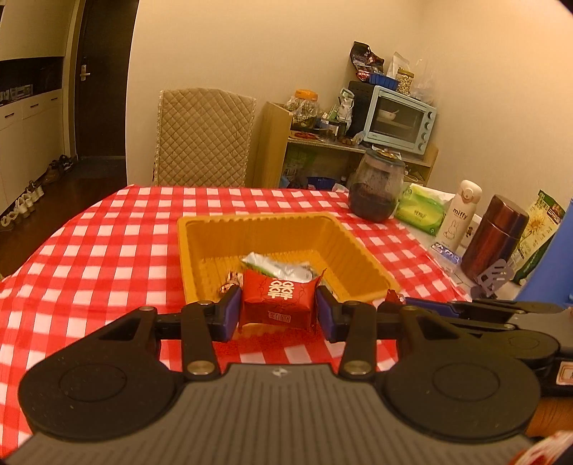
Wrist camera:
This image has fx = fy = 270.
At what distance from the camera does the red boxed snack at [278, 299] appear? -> 5.3 inches.
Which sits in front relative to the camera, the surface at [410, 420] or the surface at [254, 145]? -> The surface at [410, 420].
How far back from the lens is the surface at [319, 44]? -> 47.2 inches.
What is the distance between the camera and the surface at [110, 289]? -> 12.4 inches.
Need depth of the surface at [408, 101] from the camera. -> 45.5 inches.
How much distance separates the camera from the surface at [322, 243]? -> 19.1 inches.
